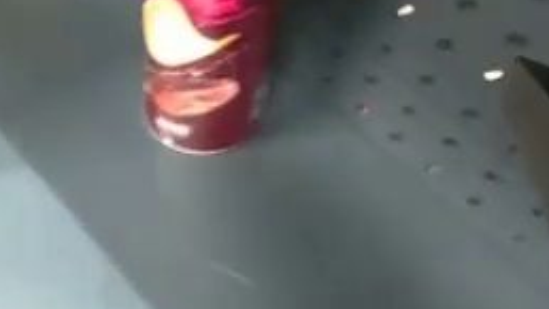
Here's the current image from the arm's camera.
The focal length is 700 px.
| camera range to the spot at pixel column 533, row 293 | 37.3 cm |
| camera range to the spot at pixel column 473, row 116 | 32.8 cm |
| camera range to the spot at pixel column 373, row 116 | 37.8 cm |
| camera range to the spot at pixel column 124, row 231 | 35.0 cm |
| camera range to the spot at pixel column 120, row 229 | 35.0 cm |
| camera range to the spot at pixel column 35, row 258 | 33.5 cm |
